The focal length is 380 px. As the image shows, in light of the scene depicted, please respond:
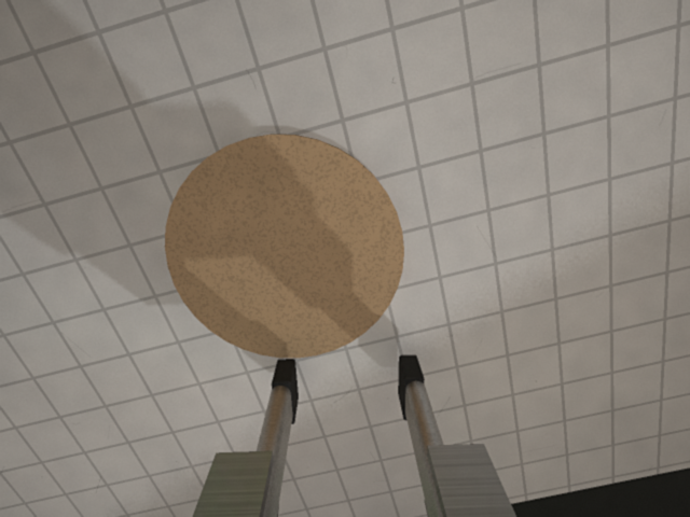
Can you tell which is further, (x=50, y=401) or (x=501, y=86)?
(x=50, y=401)

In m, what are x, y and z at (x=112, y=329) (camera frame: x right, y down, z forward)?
(-0.108, 0.033, 0.177)

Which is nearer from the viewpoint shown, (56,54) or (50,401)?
(56,54)

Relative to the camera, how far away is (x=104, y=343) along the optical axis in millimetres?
179

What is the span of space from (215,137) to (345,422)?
0.152 metres

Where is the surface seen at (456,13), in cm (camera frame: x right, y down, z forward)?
(3.9, -8.7, 13.5)

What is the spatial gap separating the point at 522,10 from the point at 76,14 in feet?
0.511

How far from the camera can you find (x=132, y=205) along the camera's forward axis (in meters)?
0.156

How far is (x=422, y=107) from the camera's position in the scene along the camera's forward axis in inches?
5.72

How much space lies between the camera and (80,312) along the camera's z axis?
173mm

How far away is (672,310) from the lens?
0.180 m

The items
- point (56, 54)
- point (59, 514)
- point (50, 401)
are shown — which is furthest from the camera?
point (59, 514)

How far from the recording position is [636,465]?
0.216 meters

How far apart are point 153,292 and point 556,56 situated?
189 mm

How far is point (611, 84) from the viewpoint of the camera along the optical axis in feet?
0.473

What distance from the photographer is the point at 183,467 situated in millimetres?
209

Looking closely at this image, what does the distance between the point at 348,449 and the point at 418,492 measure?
0.174 ft
